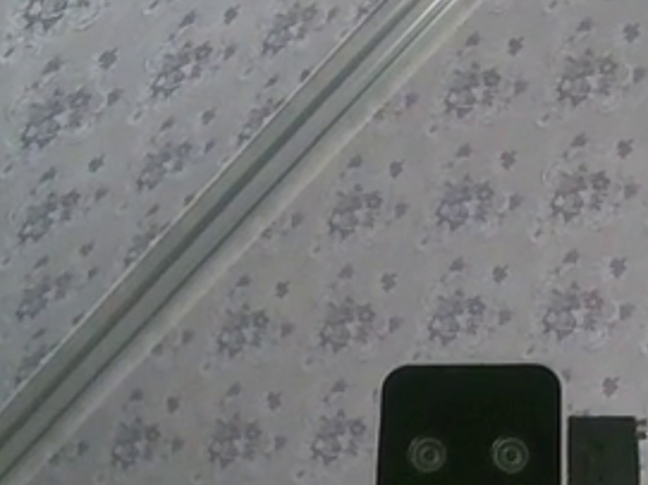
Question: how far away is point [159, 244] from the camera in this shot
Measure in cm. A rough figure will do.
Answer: Approx. 76 centimetres.

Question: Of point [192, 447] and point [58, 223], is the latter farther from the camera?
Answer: No.

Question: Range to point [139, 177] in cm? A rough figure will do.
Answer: Approx. 69 centimetres.

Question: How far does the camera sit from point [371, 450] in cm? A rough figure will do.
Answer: Approx. 71 centimetres.

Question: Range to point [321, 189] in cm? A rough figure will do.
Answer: Approx. 75 centimetres.

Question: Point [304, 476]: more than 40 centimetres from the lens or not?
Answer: Yes.

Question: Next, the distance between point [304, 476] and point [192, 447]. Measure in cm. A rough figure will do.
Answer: Approx. 10 centimetres.

